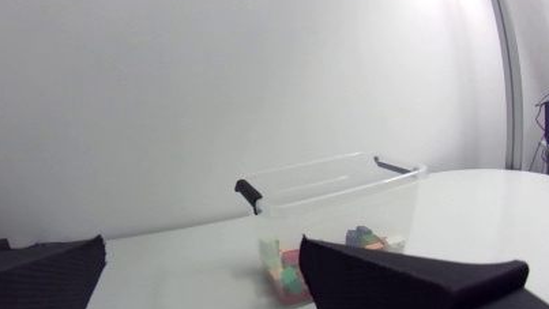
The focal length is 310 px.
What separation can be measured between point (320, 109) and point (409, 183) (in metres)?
0.464

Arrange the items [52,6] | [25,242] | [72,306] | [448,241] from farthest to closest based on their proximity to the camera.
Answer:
[25,242] > [52,6] > [448,241] > [72,306]

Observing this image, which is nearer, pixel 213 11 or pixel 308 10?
pixel 213 11

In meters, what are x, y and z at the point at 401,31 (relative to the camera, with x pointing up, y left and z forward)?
(0.398, -0.440, 0.915)

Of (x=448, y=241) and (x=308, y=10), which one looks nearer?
(x=448, y=241)

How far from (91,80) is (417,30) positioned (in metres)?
1.029

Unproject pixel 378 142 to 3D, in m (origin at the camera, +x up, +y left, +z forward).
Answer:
(0.039, -0.328, 0.936)

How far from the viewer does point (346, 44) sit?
85.4 centimetres

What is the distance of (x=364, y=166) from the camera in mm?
606

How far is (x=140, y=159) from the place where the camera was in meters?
0.721

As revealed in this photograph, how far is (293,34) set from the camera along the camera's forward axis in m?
0.799

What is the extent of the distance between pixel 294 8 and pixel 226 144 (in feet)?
1.386

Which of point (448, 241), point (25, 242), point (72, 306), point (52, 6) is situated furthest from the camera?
point (25, 242)

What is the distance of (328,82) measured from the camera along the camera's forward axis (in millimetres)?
852

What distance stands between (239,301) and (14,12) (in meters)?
0.890

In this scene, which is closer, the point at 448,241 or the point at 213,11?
the point at 448,241

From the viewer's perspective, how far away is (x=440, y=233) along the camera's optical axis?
1.912ft

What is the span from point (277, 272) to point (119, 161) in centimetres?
49.4

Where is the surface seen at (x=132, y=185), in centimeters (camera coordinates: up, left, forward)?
(-8.0, 35.8, 72.4)

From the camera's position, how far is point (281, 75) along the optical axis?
0.805 metres

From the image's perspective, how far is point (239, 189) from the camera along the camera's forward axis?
0.472 metres

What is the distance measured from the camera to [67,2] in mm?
593

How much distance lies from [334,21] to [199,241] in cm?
70.3
